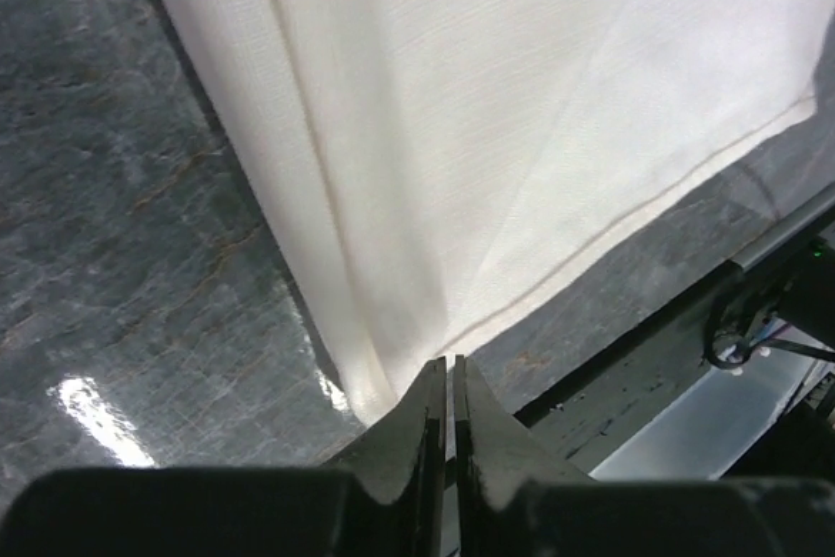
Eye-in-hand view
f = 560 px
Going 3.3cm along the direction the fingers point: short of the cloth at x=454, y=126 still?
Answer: Yes
